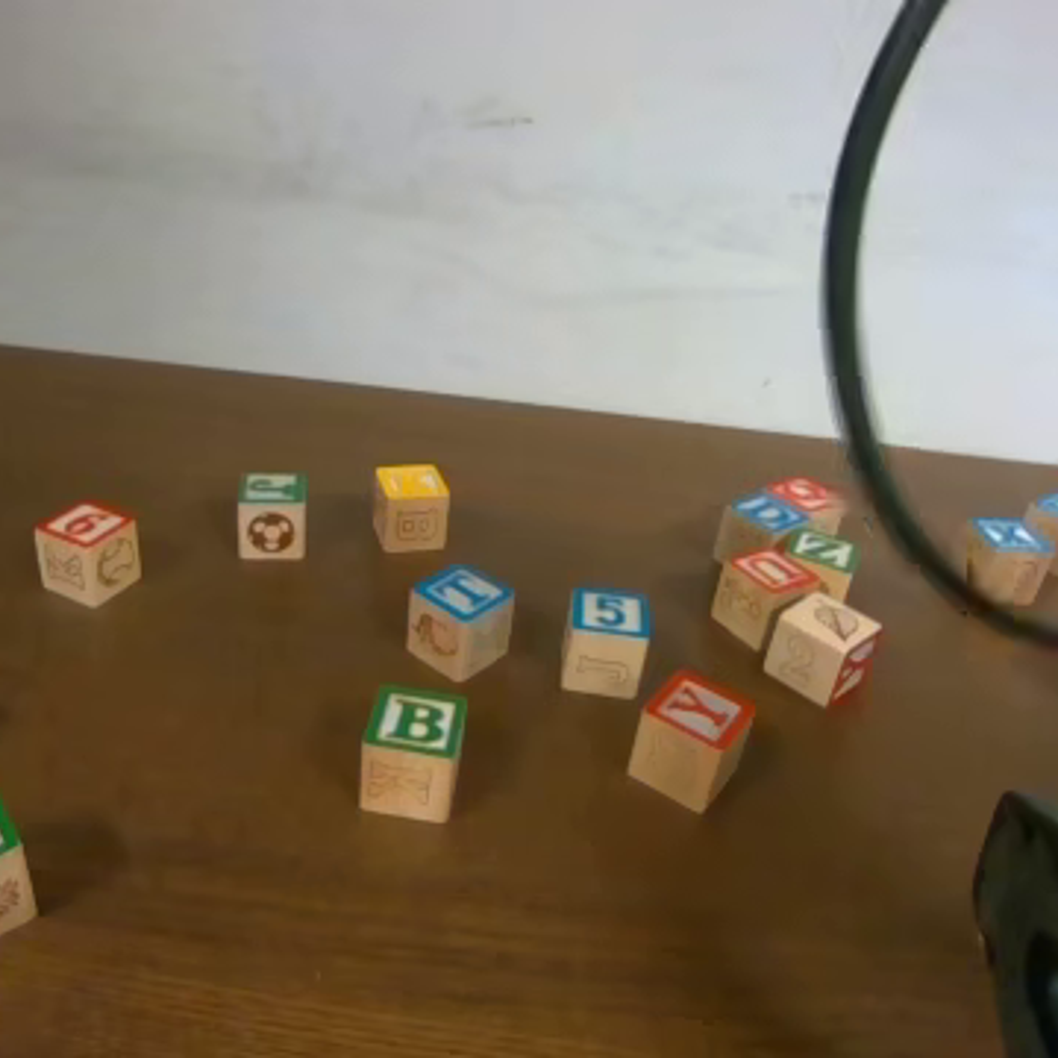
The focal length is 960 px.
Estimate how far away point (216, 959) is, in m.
0.269
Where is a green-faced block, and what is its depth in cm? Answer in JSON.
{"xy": [412, 724], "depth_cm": 31.5}
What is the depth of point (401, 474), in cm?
46.1
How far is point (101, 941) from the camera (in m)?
0.271
